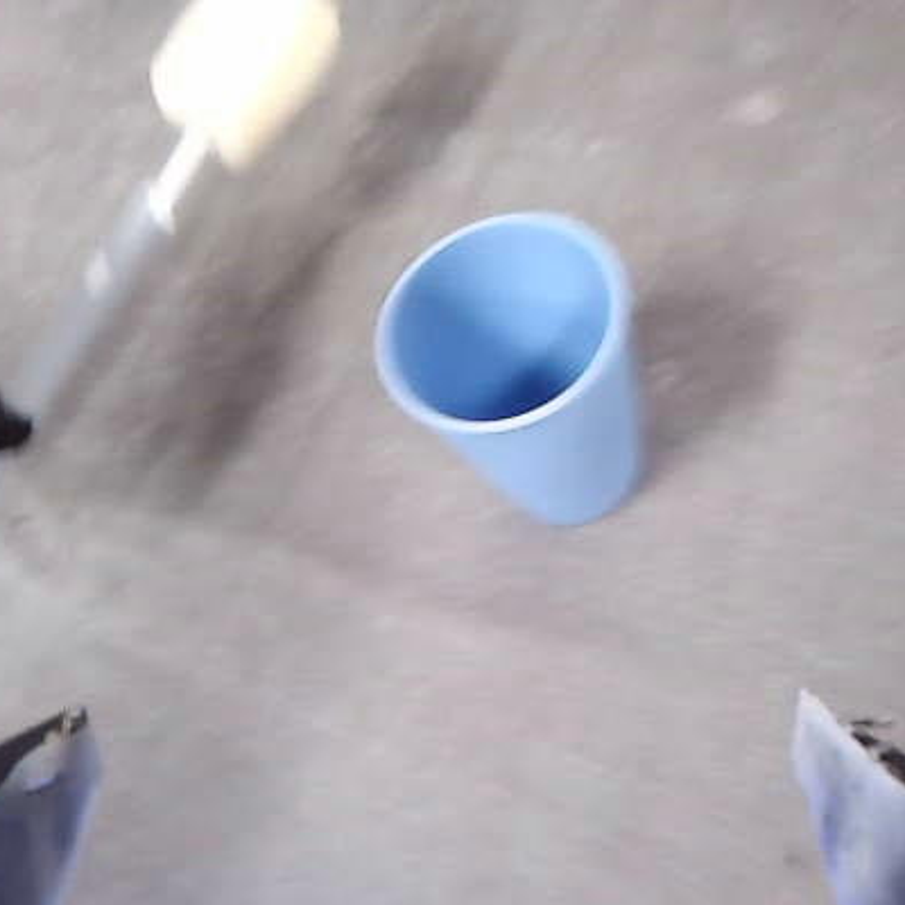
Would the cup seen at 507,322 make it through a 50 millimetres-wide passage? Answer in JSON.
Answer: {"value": false}
